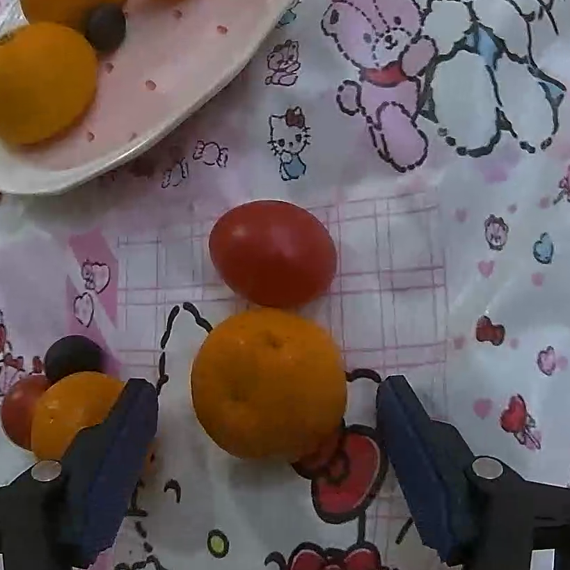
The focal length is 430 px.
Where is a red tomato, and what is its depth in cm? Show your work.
Location: (272, 253)
Endpoints: (209, 248), (337, 260)
Span in the image = sqrt((337 - 209)^2 + (260 - 248)^2) = 129 px
True span: about 3.7 cm
Distance = focal length * true span / span in the image = 430 * 3.7 / 129 = 12.3 cm
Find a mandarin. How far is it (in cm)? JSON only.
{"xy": [268, 383], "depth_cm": 10.3}
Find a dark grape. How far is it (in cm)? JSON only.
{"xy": [104, 27], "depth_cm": 17.6}
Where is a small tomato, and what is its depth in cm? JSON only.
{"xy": [19, 410], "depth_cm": 14.0}
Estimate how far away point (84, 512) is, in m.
0.065
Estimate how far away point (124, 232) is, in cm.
15.9
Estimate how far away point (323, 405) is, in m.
0.105
